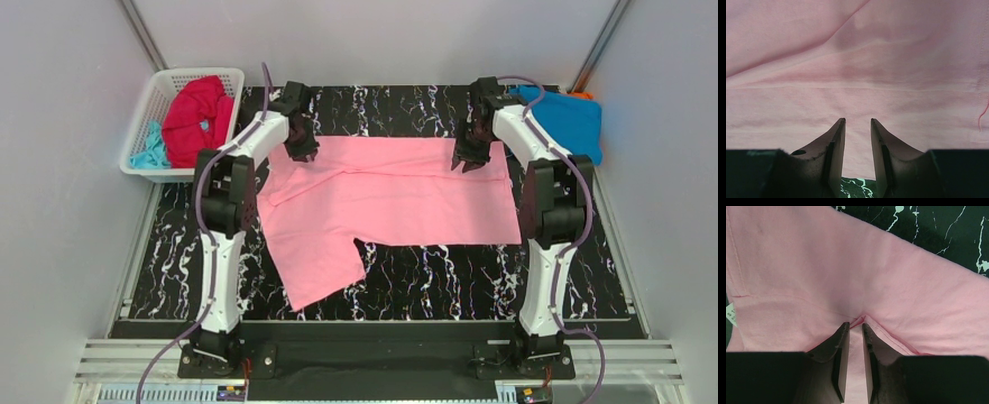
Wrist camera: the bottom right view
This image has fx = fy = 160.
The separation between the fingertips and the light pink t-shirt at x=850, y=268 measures 5cm.
